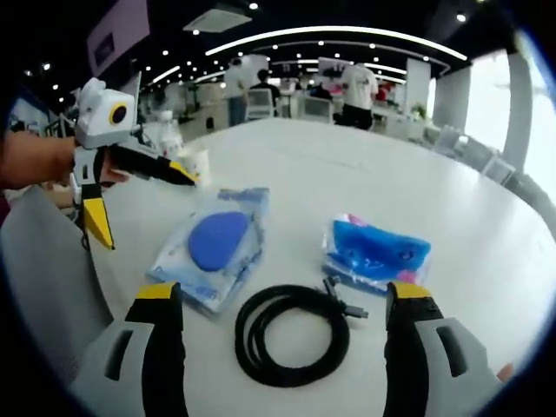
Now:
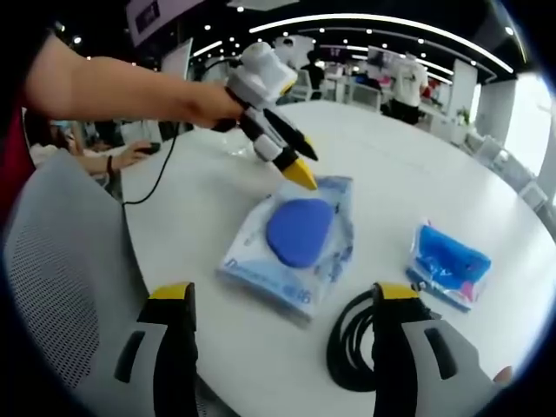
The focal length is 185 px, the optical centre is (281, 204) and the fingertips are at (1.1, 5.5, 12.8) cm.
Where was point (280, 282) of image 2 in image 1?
[194, 284]
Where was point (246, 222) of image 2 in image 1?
[172, 236]
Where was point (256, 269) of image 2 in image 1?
[177, 274]
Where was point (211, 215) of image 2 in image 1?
[149, 235]
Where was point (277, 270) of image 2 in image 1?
[193, 274]
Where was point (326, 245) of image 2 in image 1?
[238, 250]
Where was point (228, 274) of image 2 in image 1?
[155, 278]
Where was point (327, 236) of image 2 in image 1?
[239, 243]
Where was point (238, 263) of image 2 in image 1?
[163, 270]
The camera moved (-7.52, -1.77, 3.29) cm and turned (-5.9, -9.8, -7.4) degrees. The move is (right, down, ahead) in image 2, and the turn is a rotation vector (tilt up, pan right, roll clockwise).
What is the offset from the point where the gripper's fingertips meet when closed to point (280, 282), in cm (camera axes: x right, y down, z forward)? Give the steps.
Same point in image 1: (194, 284)
Lens distortion: too large to triangulate
Depth by eye ≈ 16.7 cm
Right of the camera ≈ -0.1 cm
Down from the camera ≈ 7.5 cm
Offset = (right, down, depth) - fingertips = (-0.1, 7.5, 16.7) - (1.1, 5.5, 12.8) = (-1.2, 2.0, 3.9) cm
Would the fingertips close on that exact spot? no
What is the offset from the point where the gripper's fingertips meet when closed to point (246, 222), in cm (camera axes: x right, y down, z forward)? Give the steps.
Same point in image 1: (172, 236)
Lens distortion: too large to triangulate
Depth by eye ≈ 22.0 cm
Right of the camera ≈ -4.3 cm
Down from the camera ≈ 2.2 cm
Offset = (right, down, depth) - fingertips = (-4.3, 2.2, 22.0) - (1.1, 5.5, 12.8) = (-5.4, -3.3, 9.2) cm
Would the fingertips close on that exact spot? no
